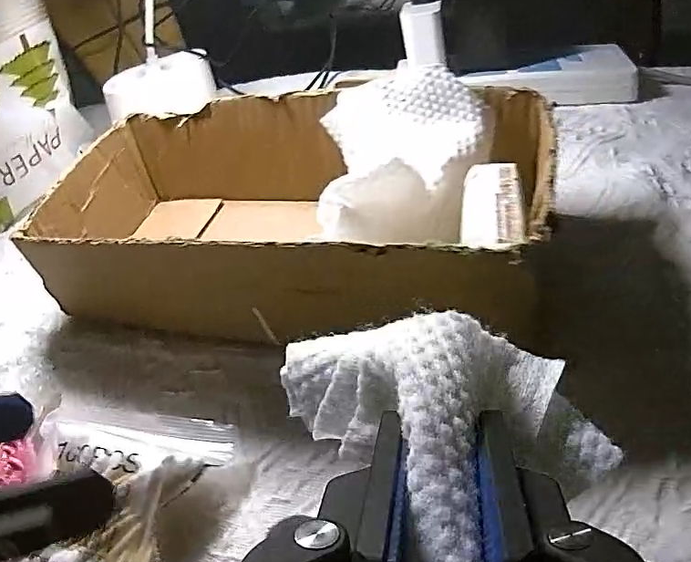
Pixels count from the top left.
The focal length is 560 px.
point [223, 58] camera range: 52.9 cm.
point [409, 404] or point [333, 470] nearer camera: Point [409, 404].
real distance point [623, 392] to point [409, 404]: 12.2 cm.
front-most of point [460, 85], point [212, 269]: Point [212, 269].
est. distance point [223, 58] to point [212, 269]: 38.4 cm.
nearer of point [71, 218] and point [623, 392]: Point [623, 392].
